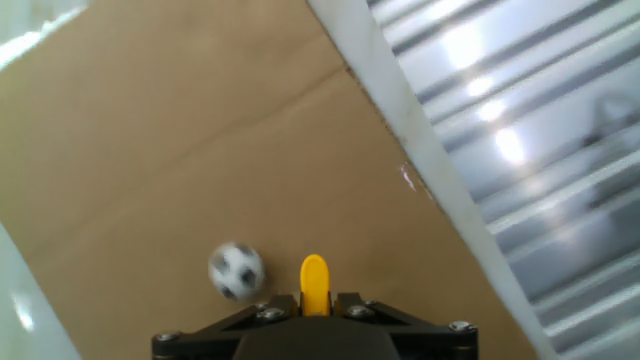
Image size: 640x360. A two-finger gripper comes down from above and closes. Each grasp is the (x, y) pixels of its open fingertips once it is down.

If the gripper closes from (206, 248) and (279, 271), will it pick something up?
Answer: Yes

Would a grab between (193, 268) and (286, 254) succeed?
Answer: Yes

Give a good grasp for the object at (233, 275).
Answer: [[220, 232], [264, 302]]

